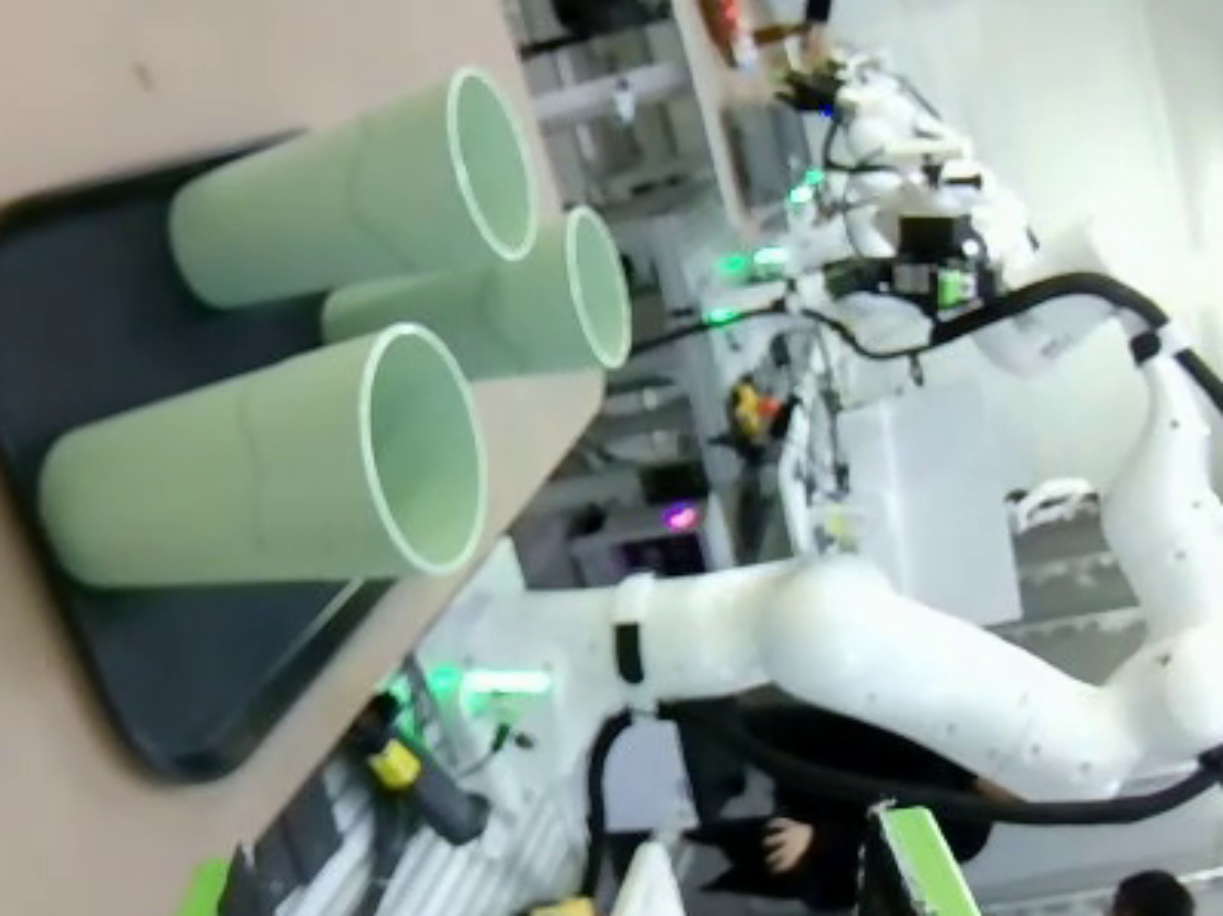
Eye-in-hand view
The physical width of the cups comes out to 0.075 meters.
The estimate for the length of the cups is 0.174 meters.
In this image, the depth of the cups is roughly 0.360 meters.
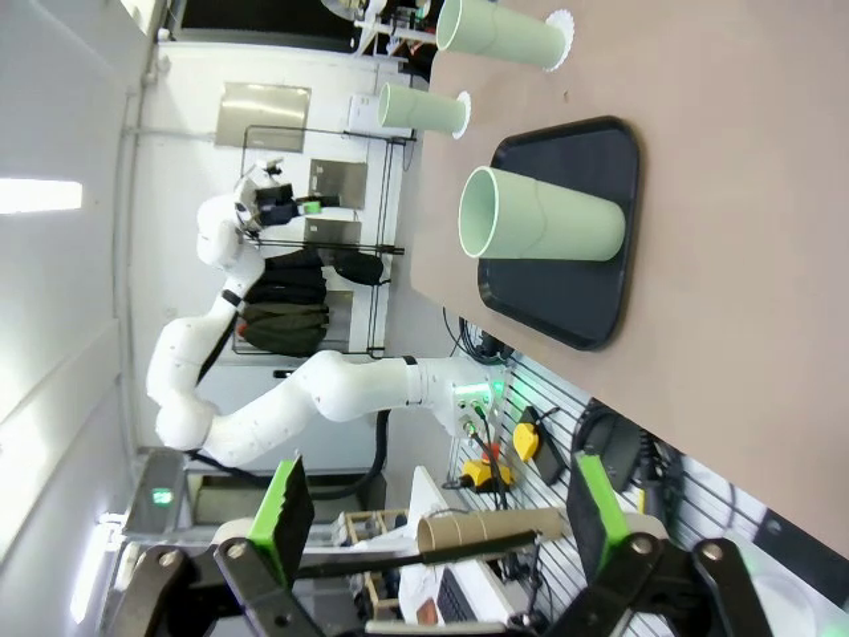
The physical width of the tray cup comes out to 0.075 meters.
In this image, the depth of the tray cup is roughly 0.424 meters.
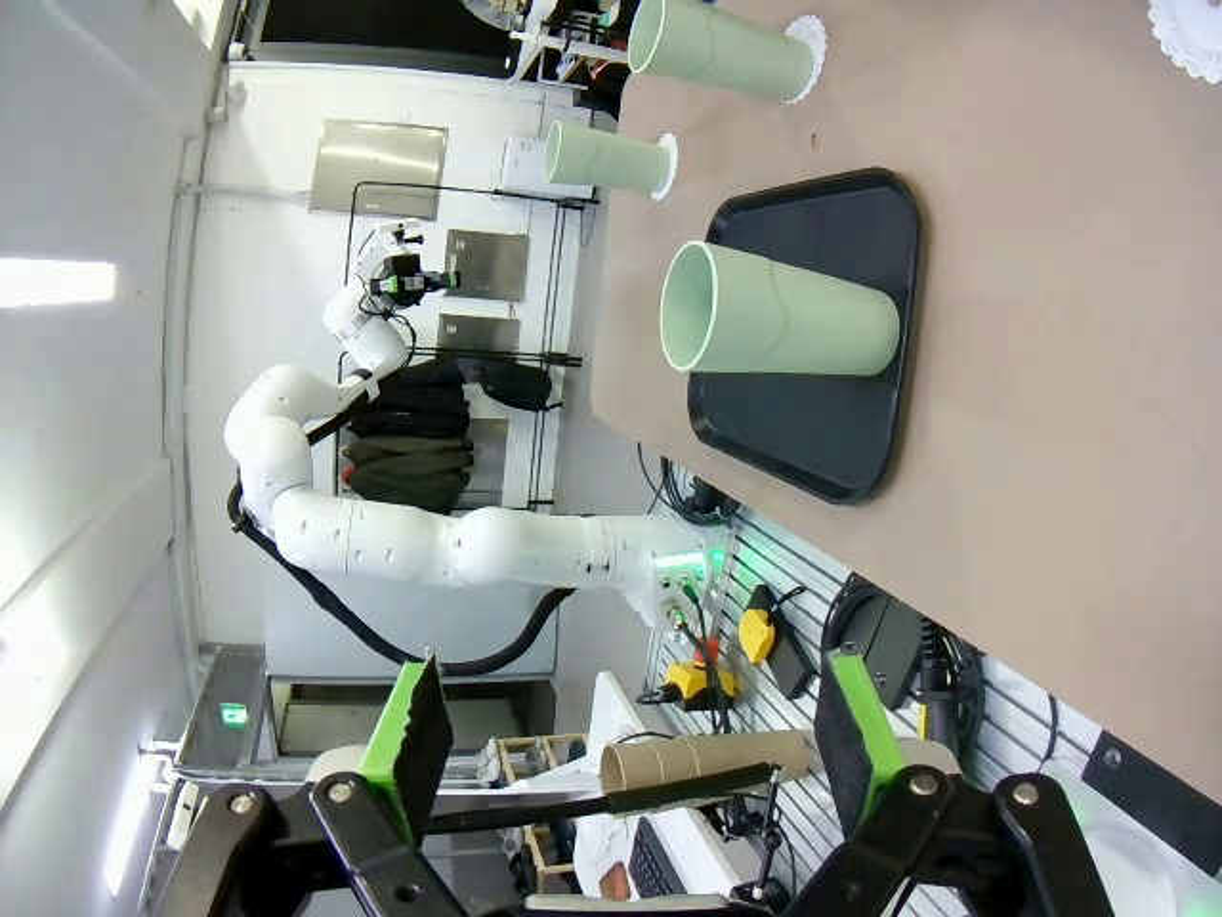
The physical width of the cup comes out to 0.074 meters.
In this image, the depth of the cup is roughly 0.430 meters.
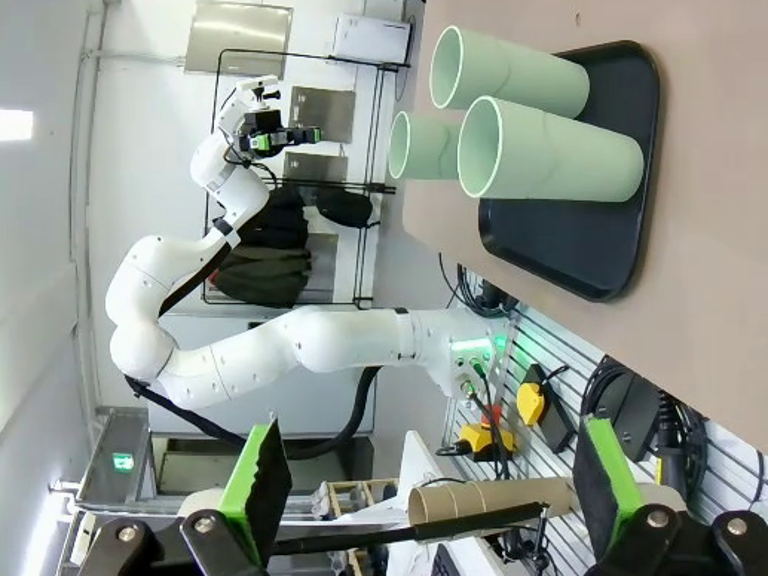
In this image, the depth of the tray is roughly 0.543 meters.
